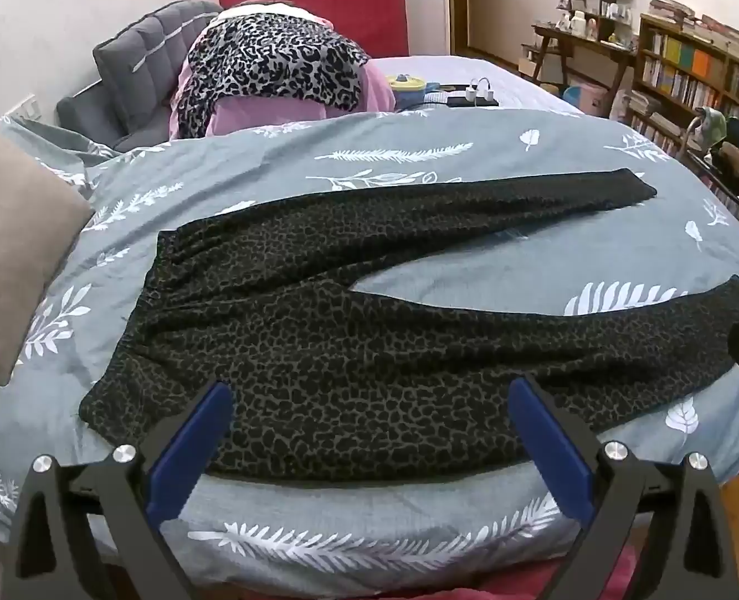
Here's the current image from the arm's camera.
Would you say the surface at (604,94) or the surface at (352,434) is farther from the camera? the surface at (604,94)
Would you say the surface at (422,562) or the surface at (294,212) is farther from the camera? the surface at (294,212)
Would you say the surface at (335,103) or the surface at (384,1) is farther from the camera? the surface at (384,1)
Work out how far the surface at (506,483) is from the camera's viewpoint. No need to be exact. 23 cm
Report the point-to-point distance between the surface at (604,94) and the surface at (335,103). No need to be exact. 252 cm
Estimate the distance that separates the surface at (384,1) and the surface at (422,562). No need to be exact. 363 cm
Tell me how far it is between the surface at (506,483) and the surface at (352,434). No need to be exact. 13 cm
